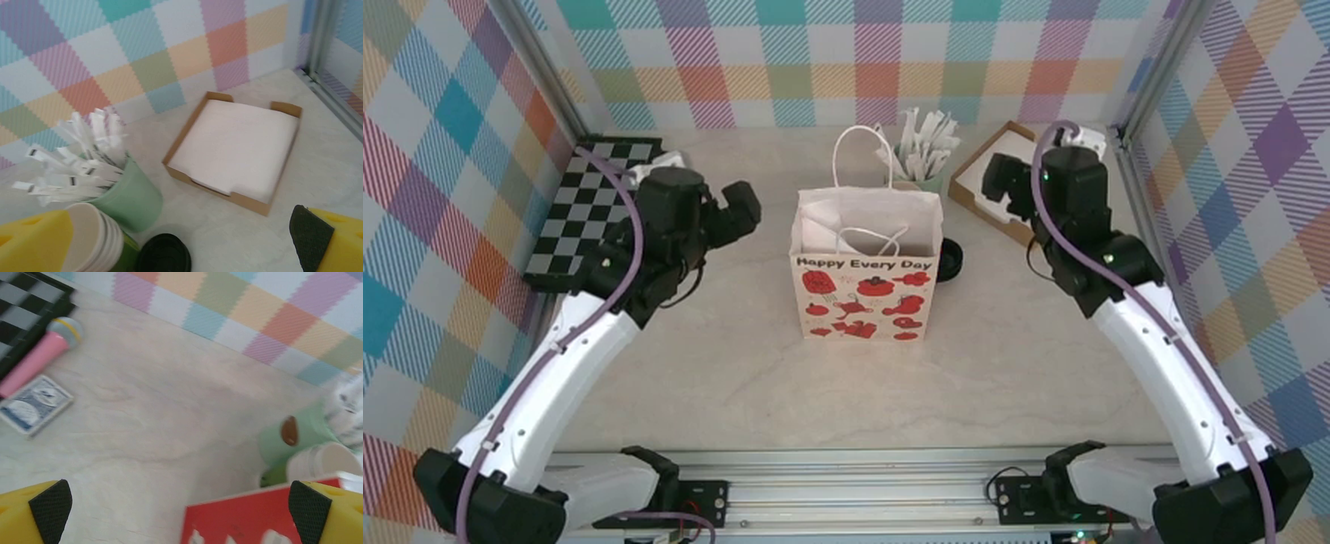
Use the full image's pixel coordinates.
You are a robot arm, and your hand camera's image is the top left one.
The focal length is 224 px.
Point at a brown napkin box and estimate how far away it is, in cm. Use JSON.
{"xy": [236, 150], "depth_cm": 42.2}
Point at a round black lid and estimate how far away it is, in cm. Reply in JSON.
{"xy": [165, 256], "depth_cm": 36.0}
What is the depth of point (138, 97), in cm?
55.6
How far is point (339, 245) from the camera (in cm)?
6.7
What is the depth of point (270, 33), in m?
0.50
